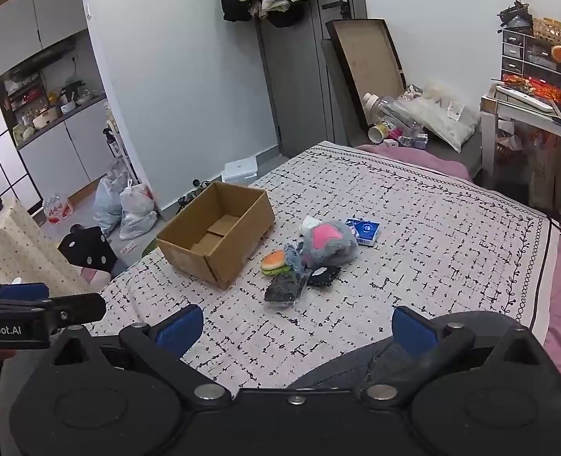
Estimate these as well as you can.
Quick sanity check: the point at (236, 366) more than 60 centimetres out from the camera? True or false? False
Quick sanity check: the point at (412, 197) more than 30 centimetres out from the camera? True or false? True
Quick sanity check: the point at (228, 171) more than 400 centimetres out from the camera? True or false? False
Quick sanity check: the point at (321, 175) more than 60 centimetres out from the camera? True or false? True
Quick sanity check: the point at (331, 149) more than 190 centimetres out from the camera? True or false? False
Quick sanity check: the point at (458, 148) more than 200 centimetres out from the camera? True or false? False
